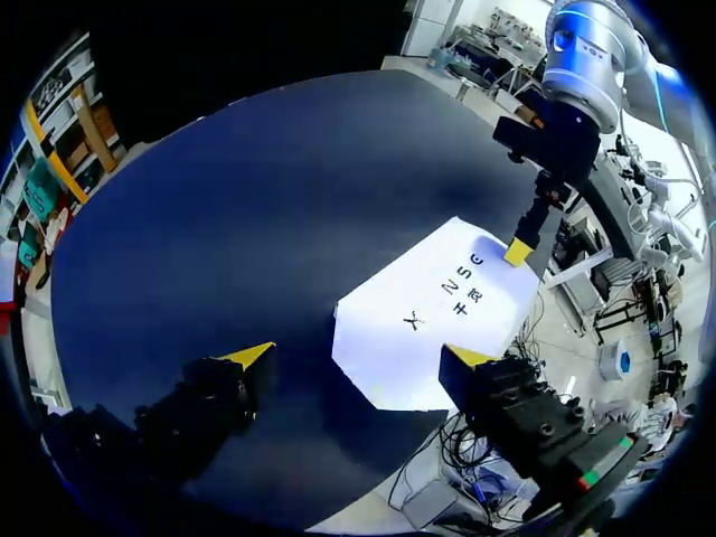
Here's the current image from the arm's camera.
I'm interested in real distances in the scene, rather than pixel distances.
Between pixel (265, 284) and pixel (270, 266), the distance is 2 cm.
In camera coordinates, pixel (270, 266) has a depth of 26 cm.
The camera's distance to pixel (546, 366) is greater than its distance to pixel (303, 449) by 89 cm.
